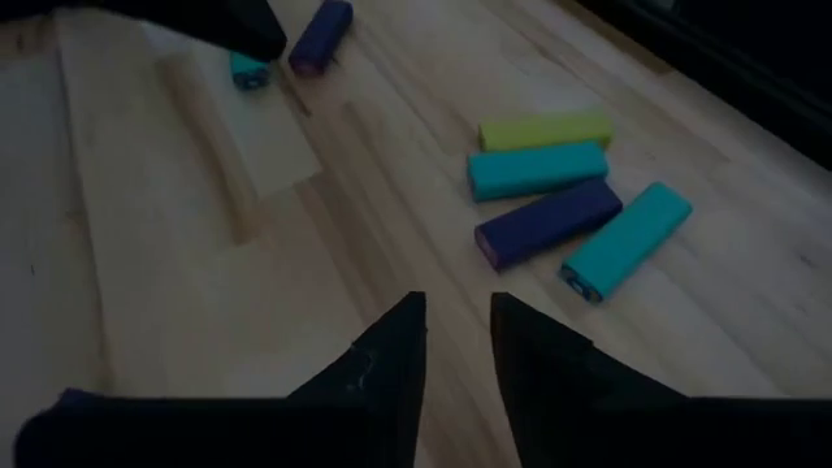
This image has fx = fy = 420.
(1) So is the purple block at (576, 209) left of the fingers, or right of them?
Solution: right
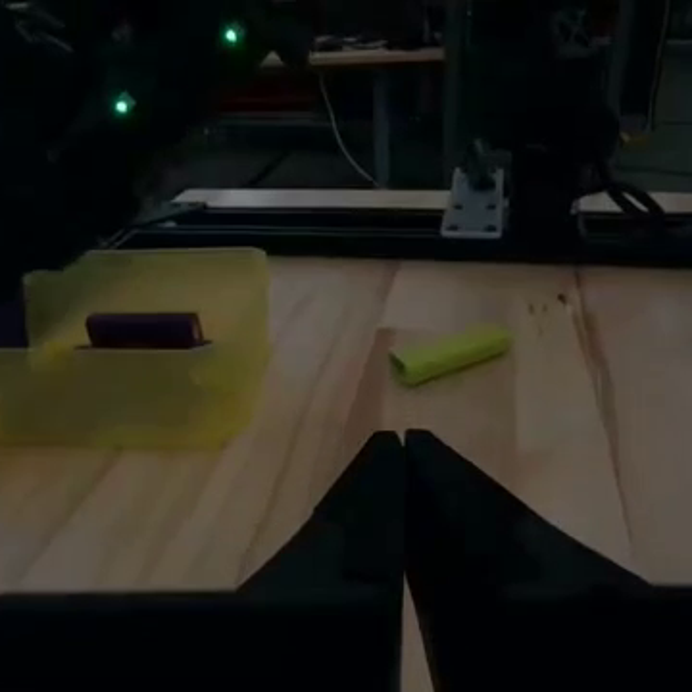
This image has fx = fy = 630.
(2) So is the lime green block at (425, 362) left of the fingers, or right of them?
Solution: right
